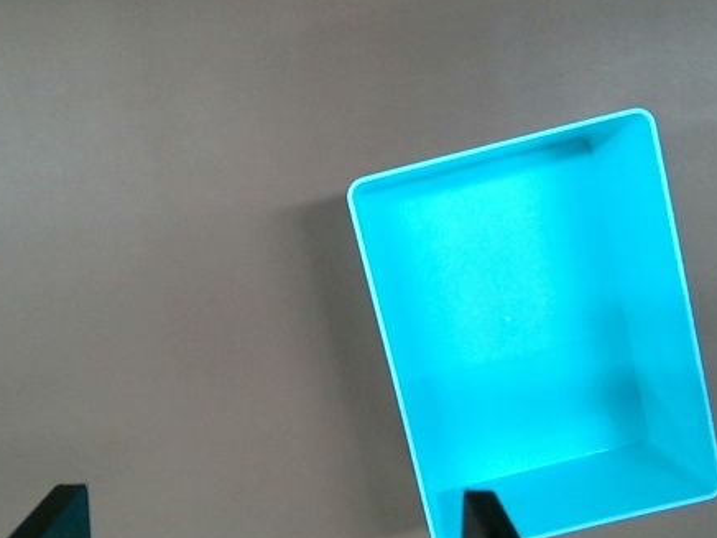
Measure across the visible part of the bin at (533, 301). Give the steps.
True span ≈ 25.6 cm
Opposite edges: (390, 371), (690, 300)
Span in the image = √((690 - 390)² + (371 - 300)²) = 308 px
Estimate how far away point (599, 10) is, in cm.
56.6
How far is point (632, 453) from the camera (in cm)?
59.1
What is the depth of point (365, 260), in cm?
49.1
